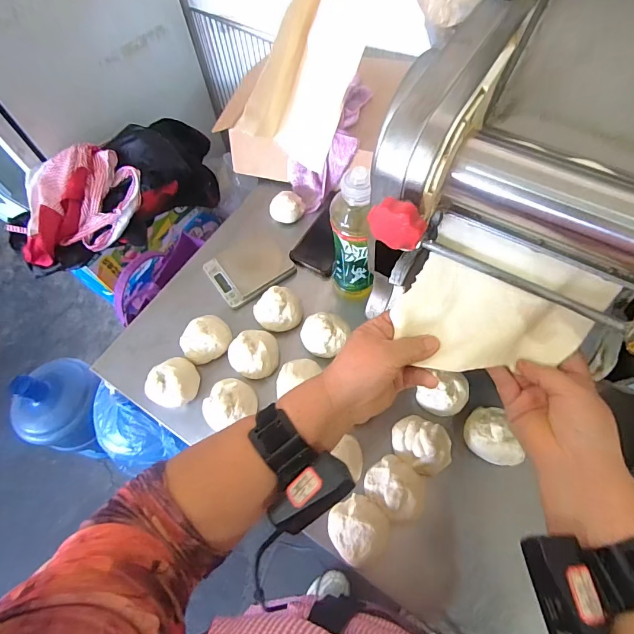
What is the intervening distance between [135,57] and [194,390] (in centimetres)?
88.2

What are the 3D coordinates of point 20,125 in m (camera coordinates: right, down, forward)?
(-0.623, -0.403, 0.824)

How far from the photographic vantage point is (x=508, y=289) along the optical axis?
35.5 centimetres

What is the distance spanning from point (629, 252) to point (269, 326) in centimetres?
43.3

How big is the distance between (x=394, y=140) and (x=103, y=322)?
1.603 metres

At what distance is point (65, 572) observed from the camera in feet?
0.788

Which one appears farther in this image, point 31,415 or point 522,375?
point 31,415

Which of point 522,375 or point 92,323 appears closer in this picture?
point 522,375

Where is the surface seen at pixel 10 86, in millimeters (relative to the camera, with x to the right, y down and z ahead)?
(-605, -456, 775)

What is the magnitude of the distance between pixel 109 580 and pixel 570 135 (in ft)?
1.547

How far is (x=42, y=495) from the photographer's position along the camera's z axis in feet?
4.506

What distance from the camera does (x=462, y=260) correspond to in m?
0.365

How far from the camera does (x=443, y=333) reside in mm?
365

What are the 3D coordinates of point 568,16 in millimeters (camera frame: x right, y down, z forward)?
(215, -258, 339)

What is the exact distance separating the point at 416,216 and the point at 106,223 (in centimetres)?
74.8

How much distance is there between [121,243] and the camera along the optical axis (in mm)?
871

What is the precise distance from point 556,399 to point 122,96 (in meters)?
1.130

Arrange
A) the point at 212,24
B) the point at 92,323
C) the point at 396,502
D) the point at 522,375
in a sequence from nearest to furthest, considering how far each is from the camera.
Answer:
the point at 522,375 → the point at 396,502 → the point at 212,24 → the point at 92,323

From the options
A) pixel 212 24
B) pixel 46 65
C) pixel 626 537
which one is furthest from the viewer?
pixel 212 24

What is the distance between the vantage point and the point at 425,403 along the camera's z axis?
0.533m

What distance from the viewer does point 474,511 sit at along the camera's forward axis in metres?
0.517

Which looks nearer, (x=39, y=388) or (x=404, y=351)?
(x=404, y=351)

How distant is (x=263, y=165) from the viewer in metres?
0.738
